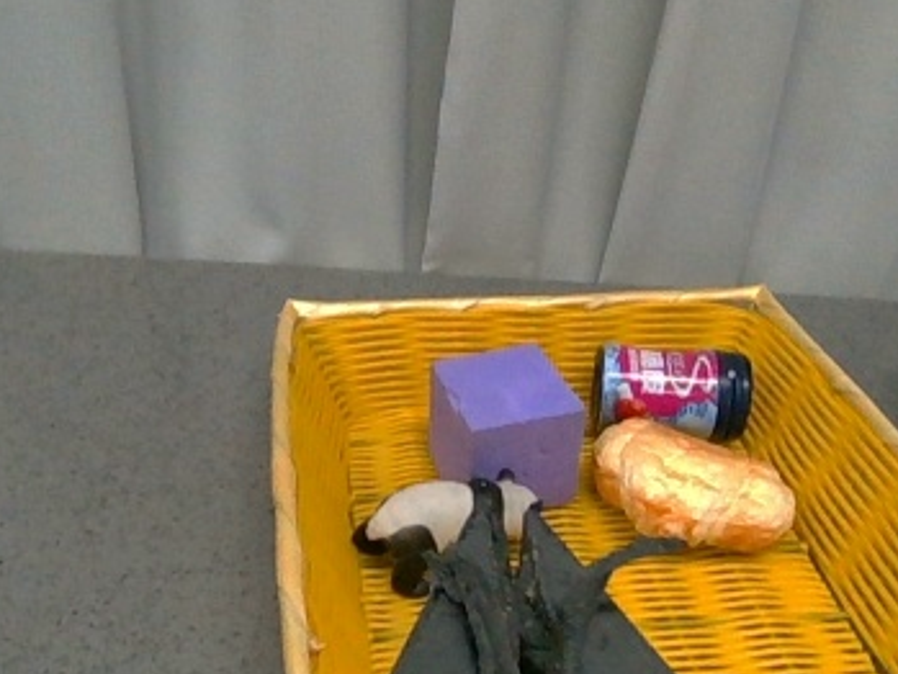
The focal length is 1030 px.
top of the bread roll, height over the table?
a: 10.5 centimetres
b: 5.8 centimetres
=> b
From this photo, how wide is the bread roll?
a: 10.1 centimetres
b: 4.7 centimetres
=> b
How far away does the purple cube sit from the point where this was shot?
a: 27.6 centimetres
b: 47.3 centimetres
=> b
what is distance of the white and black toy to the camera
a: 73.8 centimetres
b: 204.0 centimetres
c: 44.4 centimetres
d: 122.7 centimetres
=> c
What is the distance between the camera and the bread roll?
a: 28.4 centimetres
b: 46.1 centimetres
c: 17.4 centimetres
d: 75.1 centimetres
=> b
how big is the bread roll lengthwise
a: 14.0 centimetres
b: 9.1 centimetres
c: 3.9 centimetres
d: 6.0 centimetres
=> b
